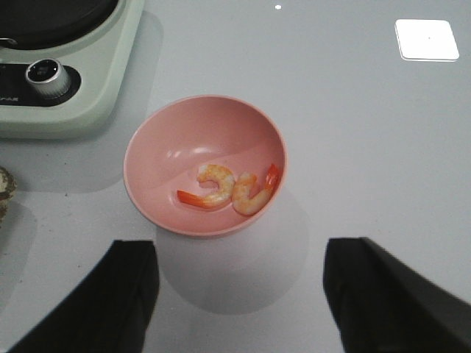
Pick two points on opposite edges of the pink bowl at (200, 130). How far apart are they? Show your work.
True size ≈ 13.2 cm
Edges: (124, 166), (285, 166)
Size in the image = 285 - 124 = 161 px
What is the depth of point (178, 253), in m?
0.320
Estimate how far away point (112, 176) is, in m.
0.360
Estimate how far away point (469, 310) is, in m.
0.073
